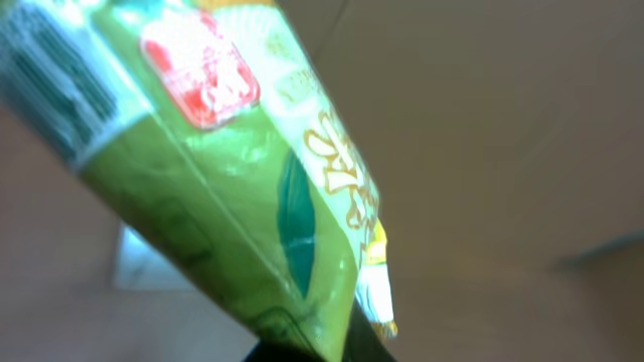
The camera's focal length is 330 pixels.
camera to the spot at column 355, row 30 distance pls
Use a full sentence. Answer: The z-distance from the camera to the spot at column 355, row 30 is 11.6 inches.
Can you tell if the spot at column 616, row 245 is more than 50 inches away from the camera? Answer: No.
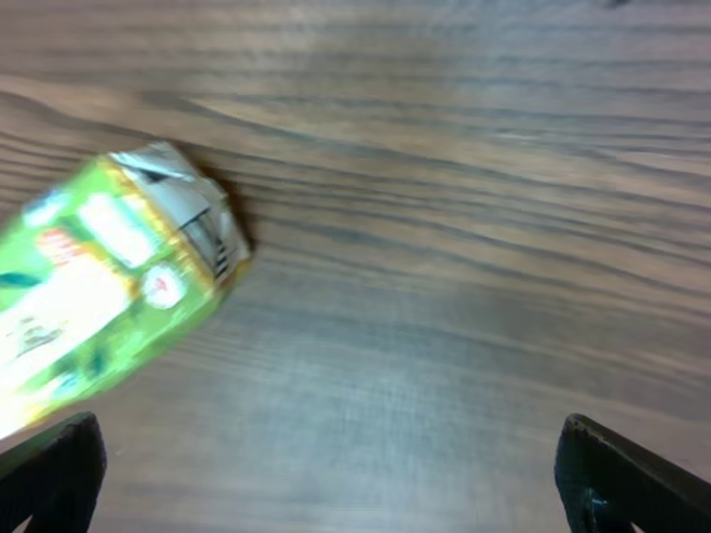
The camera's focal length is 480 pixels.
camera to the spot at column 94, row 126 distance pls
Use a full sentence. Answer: The z-distance from the camera to the spot at column 94, row 126 is 6.7 inches.
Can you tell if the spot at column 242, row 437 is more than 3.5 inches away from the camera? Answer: Yes.
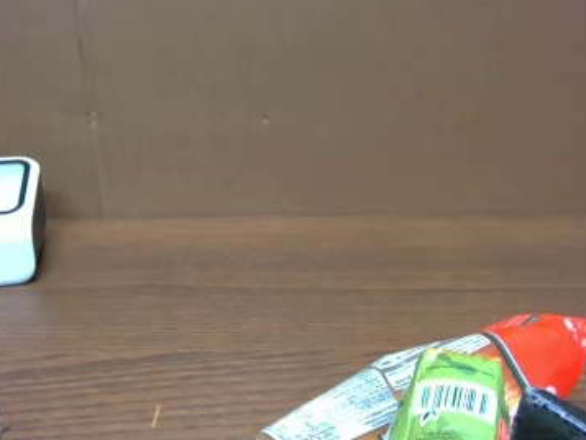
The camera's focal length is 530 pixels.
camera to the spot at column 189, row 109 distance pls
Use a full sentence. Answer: The z-distance from the camera to the spot at column 189, row 109 is 23.3 inches.
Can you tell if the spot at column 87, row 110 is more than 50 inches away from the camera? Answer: No.
